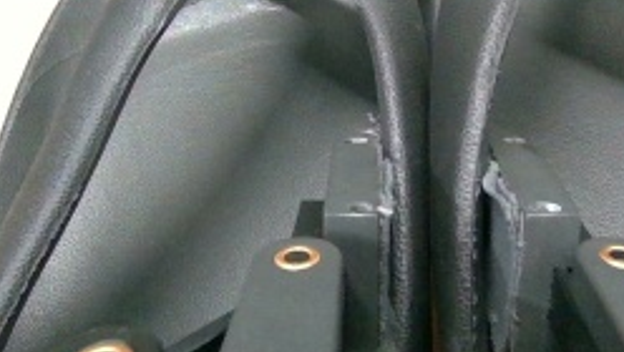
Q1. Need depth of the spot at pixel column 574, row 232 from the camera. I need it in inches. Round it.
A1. ~3 inches

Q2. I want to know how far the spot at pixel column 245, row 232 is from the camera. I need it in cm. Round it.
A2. ~16 centimetres

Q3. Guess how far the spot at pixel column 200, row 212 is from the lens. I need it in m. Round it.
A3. ~0.17 metres

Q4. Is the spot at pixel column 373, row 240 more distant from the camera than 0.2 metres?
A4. No

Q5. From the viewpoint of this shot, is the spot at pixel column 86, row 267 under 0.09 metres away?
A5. No

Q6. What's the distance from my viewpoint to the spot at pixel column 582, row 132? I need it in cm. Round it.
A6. ~15 centimetres

